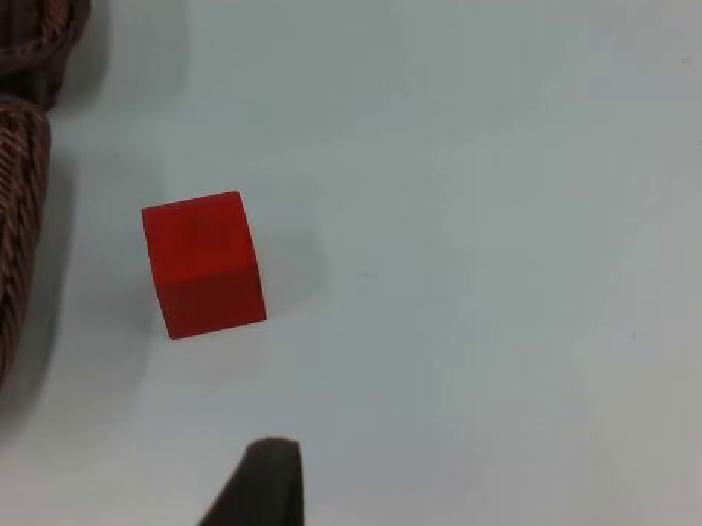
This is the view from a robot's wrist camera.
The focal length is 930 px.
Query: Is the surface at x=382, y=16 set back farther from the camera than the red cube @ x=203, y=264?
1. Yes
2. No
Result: 1
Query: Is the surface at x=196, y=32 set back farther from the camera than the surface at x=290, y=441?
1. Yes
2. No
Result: 1
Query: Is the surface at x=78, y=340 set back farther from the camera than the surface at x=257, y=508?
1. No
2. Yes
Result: 2
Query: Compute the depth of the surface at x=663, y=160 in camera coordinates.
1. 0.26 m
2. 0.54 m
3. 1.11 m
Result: 2
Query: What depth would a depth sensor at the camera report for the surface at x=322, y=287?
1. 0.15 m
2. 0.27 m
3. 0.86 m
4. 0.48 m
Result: 4
